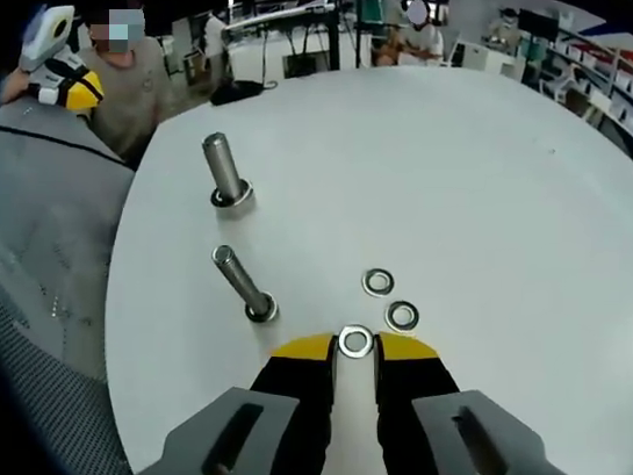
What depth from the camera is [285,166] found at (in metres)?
0.24

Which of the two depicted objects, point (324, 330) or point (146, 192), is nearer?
point (324, 330)

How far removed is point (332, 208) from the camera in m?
0.19

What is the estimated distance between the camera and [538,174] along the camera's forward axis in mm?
199

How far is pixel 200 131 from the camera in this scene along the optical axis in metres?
0.34

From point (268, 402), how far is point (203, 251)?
14.5cm

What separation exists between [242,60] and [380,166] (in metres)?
1.99

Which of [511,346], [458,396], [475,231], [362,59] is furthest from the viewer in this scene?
[362,59]

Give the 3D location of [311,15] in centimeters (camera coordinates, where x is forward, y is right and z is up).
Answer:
(43.3, -3.2, 55.5)

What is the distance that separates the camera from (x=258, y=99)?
1.335 feet

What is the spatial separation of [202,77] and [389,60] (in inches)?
134.00

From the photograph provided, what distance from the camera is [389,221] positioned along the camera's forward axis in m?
0.18

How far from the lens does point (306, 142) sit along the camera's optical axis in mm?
266

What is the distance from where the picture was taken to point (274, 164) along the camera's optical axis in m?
0.24

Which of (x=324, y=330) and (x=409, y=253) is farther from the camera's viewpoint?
(x=409, y=253)

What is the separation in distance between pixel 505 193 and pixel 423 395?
8.47 inches

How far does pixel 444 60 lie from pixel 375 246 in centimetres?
237.9

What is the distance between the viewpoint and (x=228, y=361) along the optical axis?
122 mm

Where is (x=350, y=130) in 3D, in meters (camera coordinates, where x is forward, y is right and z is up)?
(0.276, 0.039, 0.129)

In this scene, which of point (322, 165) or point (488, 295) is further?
point (322, 165)

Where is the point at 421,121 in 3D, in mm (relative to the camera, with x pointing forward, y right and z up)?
(287, 139, 158)

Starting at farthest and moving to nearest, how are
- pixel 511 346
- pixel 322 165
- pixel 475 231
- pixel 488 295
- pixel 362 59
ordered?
pixel 362 59
pixel 322 165
pixel 475 231
pixel 488 295
pixel 511 346

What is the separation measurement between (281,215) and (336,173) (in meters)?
0.07
